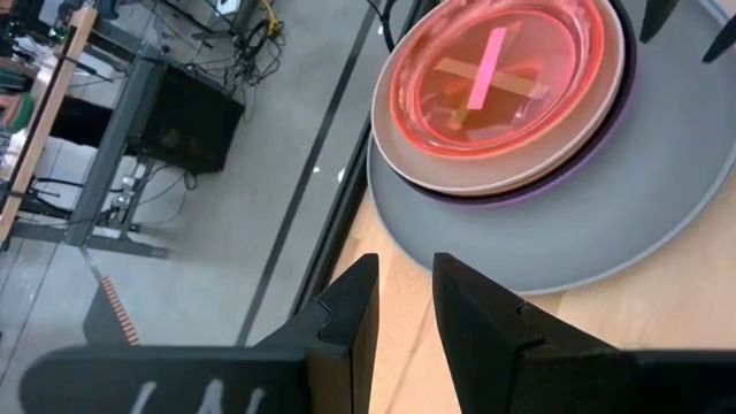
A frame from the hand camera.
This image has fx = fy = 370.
**Which is the more faraway one, pixel column 629, row 150 or pixel column 0, row 162?**
pixel column 0, row 162

